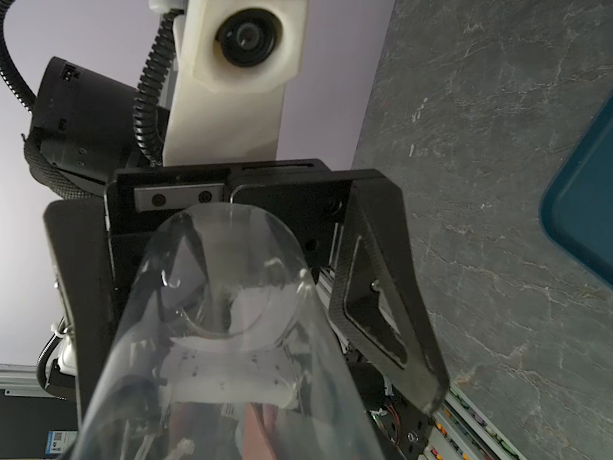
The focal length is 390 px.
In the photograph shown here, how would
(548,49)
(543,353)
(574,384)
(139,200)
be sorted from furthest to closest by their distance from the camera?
(548,49), (543,353), (574,384), (139,200)

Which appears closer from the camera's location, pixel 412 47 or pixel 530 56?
pixel 530 56

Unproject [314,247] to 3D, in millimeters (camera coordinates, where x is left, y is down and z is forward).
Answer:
(-2, 7, 166)

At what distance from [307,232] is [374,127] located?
0.614 meters

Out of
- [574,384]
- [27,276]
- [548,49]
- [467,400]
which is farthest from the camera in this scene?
[27,276]

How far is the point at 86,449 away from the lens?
8.3 centimetres

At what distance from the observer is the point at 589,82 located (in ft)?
1.376

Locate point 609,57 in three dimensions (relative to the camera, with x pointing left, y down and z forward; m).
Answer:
(-0.259, -0.142, 0.406)

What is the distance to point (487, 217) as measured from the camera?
500 mm

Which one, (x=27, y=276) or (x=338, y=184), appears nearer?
(x=338, y=184)

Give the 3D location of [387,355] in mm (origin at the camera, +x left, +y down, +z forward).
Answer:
(-29, 44, 160)

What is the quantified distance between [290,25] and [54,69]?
0.128m

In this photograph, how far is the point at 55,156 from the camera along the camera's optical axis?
0.160 m

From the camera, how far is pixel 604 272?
0.386m

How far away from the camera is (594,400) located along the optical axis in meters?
0.384

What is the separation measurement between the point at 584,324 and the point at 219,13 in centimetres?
41.4

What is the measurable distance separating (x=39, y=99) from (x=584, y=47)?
0.472 m

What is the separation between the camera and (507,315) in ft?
1.520

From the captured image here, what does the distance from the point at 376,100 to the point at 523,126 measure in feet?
1.012

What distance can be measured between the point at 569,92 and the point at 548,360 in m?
0.238

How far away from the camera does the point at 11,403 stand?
2.516ft

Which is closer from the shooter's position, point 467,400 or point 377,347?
point 377,347

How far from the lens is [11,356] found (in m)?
0.687
